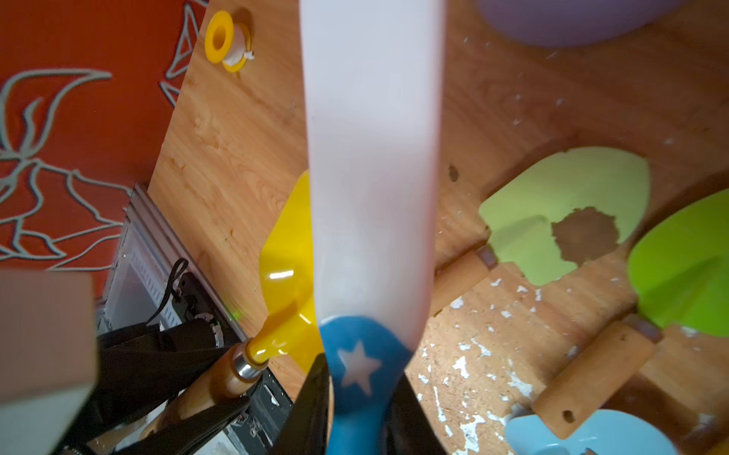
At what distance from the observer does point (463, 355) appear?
8.72 inches

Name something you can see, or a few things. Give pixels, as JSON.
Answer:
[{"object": "flat white-headed brush", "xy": [371, 157]}]

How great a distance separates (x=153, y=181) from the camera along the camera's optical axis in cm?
45.0

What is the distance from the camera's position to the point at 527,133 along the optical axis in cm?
19.6

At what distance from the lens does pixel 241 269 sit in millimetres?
353

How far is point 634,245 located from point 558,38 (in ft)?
0.47

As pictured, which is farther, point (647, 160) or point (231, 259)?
point (231, 259)

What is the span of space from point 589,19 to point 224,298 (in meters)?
0.46

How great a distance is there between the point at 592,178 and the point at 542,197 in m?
0.03

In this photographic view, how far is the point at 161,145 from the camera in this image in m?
0.48

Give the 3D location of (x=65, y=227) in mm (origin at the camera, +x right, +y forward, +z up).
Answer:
(-504, 440, -9)

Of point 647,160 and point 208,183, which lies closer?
point 647,160

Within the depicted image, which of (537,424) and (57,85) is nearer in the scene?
(537,424)

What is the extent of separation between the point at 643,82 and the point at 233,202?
1.348ft

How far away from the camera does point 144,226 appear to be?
47.0 cm

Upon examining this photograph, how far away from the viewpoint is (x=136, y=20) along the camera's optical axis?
0.36m

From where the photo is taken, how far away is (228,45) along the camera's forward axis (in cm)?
31.6

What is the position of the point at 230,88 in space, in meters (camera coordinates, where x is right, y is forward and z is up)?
(-0.173, 0.351, 0.172)
